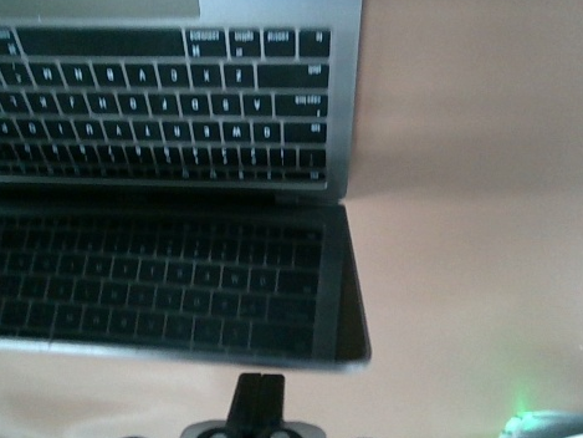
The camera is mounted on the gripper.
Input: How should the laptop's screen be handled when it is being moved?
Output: Gently, without pressing on the display.
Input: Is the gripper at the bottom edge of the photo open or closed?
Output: The gripper appears to be closed.
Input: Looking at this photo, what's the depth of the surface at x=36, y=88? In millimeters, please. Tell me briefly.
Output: Maybe 289 mm.
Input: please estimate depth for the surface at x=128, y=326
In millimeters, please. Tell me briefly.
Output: Estimated at 251 mm.
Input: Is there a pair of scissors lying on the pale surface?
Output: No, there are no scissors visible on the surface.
